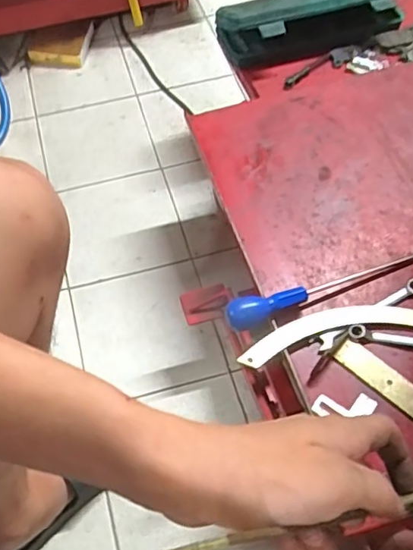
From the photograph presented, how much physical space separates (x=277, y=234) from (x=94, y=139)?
491 millimetres

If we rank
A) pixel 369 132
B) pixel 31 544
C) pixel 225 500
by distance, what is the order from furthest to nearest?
pixel 369 132 > pixel 31 544 > pixel 225 500

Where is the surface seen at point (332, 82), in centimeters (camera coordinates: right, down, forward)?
(18.0, -27.7, 80.1)

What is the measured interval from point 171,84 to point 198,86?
2.08 inches

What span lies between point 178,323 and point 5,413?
574mm

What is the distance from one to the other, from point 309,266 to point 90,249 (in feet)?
1.269

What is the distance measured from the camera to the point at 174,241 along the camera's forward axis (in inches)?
34.91

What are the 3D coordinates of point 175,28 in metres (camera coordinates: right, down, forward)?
(-0.064, -0.511, 1.132)

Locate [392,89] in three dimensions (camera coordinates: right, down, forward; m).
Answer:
(0.261, -0.260, 0.789)

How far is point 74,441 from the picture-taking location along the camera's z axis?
244mm

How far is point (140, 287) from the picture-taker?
2.789ft

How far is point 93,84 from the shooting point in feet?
3.501

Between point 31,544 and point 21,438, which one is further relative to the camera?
point 31,544

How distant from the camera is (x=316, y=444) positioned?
25.0 centimetres

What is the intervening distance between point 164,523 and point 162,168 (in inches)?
22.35

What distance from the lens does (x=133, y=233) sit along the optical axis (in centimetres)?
89.5

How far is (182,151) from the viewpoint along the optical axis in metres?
0.975

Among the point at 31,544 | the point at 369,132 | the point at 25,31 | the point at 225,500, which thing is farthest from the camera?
the point at 25,31

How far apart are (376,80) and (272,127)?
0.172m

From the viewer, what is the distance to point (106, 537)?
674 mm

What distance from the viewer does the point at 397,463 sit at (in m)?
0.311

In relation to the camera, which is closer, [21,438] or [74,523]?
[21,438]

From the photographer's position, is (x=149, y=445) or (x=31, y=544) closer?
(x=149, y=445)
